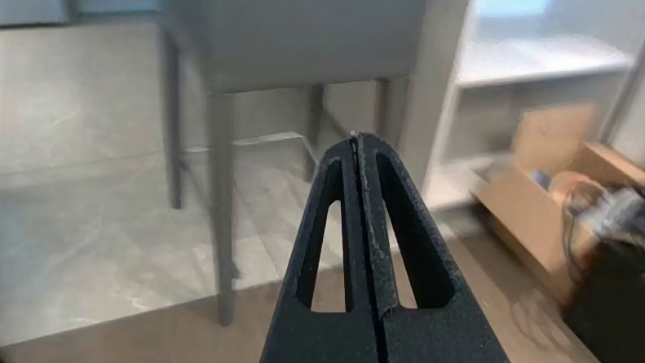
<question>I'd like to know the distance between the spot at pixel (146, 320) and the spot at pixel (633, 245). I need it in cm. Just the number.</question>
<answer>100.6</answer>
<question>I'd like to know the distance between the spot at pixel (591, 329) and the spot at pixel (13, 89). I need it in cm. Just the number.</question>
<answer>192.0</answer>
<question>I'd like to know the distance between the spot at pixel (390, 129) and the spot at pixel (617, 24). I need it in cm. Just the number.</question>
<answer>79.3</answer>
